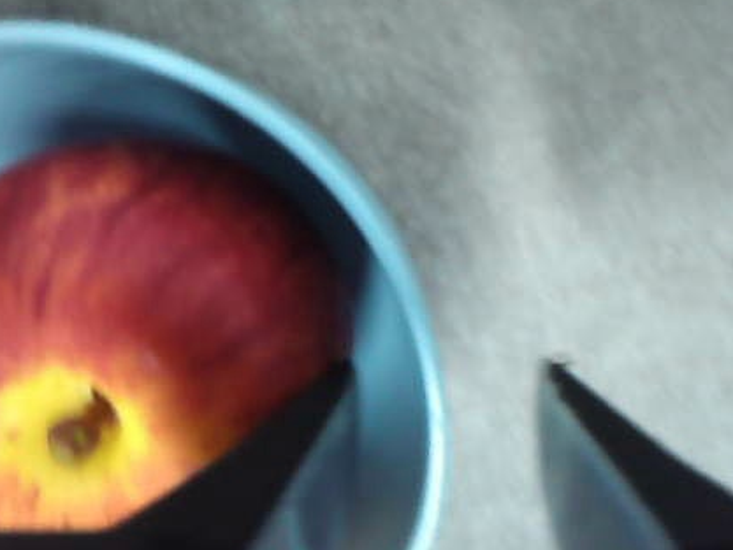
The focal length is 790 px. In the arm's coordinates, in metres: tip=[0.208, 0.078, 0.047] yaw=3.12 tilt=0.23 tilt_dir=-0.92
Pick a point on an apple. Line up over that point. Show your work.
Apple: pixel (120, 301)
Spot straight below the gripper: (452, 380)
Offset right in the picture: about -0.045 m
Offset up in the picture: about 0.018 m
Picture right, in the arm's axes = (cos(yaw), sin(yaw)) = (cos(3.12), sin(3.12)) = (-1.000, 0.022)
Picture up, in the arm's axes = (-sin(yaw), cos(yaw)) = (-0.022, -1.000)
Move = offset right * picture right + offset up * picture up = -0.045 * (-1.000, 0.022) + 0.018 * (-0.022, -1.000) = (0.045, -0.019) m
Goal = tip + move = (0.208, 0.078) + (0.045, -0.019) = (0.253, 0.059) m
Distance to move = sqrt(0.045^2 + (-0.019)^2) = 0.049 m
Lined up to begin with (within 0.02 m)? 0.049 >= 0.02, so no
